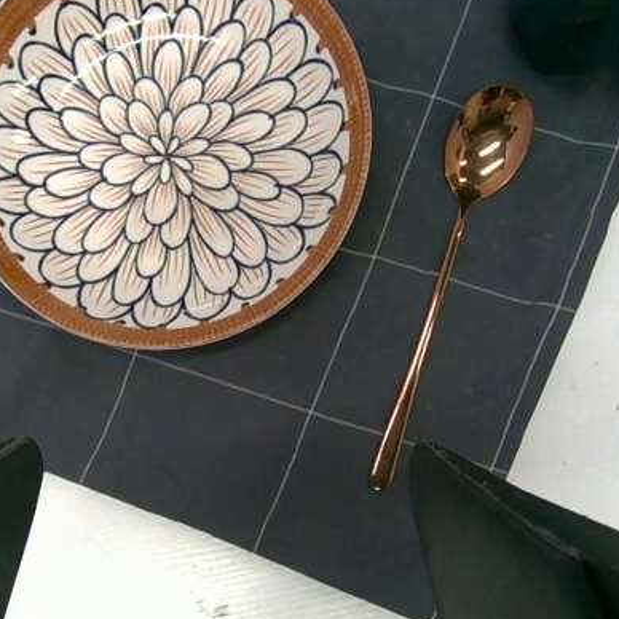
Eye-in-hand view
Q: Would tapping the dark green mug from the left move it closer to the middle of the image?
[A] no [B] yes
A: [A] no
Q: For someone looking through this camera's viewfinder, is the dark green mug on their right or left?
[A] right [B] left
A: [A] right
